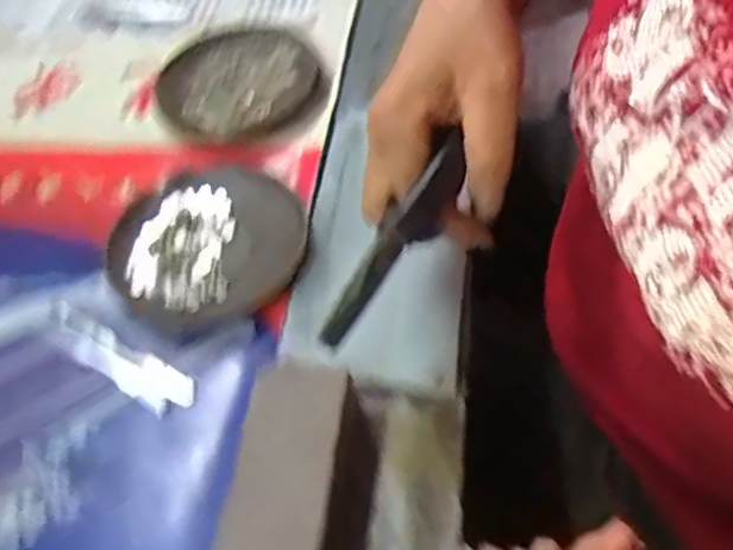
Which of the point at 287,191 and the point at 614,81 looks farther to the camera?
the point at 287,191

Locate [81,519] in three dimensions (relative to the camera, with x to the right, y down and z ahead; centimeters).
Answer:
(-13.5, 11.6, 34.1)

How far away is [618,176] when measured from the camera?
0.943 feet

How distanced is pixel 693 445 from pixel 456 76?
22.6cm

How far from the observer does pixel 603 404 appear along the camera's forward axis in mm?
379

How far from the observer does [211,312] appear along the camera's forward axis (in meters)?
0.392

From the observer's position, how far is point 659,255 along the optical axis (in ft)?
0.872

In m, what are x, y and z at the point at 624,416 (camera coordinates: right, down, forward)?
(0.138, 0.075, 0.375)

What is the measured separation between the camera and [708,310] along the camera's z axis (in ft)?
0.797

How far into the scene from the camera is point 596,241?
0.409 m

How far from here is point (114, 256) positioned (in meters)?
0.423

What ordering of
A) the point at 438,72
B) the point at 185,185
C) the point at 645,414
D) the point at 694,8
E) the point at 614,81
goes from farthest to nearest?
1. the point at 185,185
2. the point at 645,414
3. the point at 438,72
4. the point at 614,81
5. the point at 694,8

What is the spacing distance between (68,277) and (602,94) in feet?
1.077

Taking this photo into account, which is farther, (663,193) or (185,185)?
(185,185)

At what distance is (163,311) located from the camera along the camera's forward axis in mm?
394

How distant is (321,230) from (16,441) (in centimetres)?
19.7

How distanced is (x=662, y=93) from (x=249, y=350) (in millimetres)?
238

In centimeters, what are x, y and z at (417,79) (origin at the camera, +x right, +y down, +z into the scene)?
(2.2, -8.6, 30.9)

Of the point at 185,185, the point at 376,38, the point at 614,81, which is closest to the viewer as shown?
the point at 614,81

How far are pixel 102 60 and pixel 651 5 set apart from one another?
1.448ft

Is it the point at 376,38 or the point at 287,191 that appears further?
the point at 376,38

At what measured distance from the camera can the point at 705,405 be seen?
362mm

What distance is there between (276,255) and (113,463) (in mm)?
141
